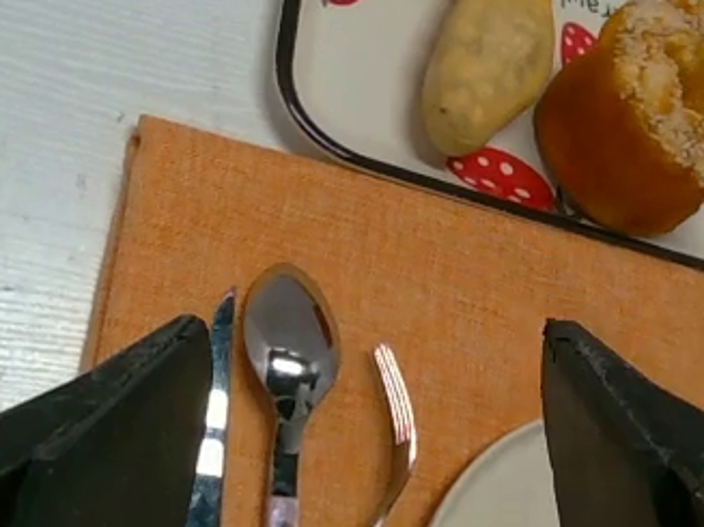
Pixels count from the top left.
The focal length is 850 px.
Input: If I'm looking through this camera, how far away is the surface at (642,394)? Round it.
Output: roughly 4 in
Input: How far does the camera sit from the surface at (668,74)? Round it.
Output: roughly 15 in
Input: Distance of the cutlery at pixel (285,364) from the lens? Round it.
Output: roughly 13 in
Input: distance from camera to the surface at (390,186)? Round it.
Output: roughly 15 in
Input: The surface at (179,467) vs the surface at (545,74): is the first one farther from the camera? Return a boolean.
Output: false
